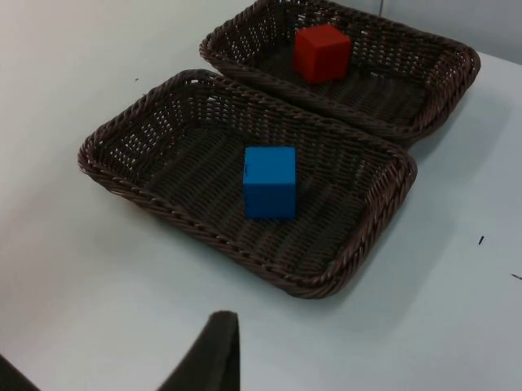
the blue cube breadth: 4.9 centimeters
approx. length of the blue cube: 7.1 centimeters
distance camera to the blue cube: 45.3 centimeters
